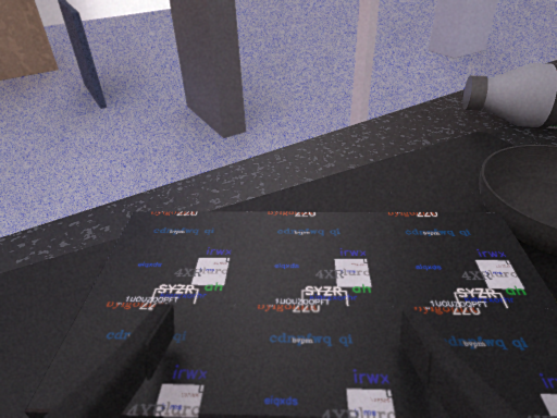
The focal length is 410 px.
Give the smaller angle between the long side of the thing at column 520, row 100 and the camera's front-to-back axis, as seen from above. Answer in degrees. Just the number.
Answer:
77
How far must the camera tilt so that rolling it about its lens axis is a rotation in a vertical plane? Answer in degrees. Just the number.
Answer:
37
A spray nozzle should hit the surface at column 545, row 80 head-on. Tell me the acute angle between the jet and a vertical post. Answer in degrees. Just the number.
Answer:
41
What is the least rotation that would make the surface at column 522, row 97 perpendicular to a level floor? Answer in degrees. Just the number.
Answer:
14
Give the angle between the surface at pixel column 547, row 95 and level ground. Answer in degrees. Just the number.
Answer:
68
